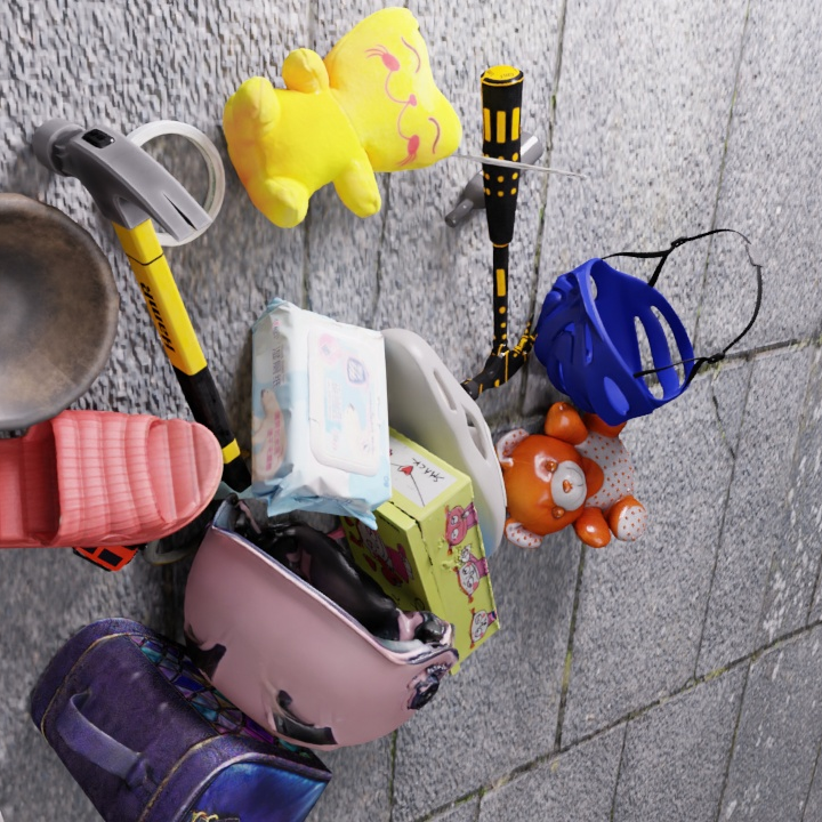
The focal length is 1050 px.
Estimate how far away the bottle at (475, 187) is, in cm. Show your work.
Edges: (445, 221), (540, 137)
Actual span across the line of sight ≈ 11.6 cm
Span in pixels = √((540 - 445)² + (221 - 137)²) = 127 px
Distance from the camera = focal length · actual span / span in pixels = 1050 · 11.6 / 127 = 95.9 cm
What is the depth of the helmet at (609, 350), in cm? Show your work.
Edges: (547, 376), (755, 261)
Actual span across the line of sight ≈ 22.8 cm
Span in pixels = √((755 - 547)² + (376 - 261)²) = 238 px
Distance from the camera = focal length · actual span / span in pixels = 1050 · 22.8 / 238 = 100.6 cm
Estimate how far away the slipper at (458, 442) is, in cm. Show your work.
Edges: (385, 329), (489, 556)
Actual span across the line of sight ≈ 23.7 cm
Span in pixels = √((489 - 385)² + (556 - 329)²) = 250 px
Distance from the camera = focal length · actual span / span in pixels = 1050 · 23.7 / 250 = 99.5 cm
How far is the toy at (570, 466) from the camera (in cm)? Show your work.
Edges: (502, 475), (634, 475)
Actual span across the line of sight ≈ 13.9 cm
Span in pixels = 634 - 502 = 132 px
Distance from the camera = focal length · actual span / span in pixels = 1050 · 13.9 / 132 = 110.6 cm
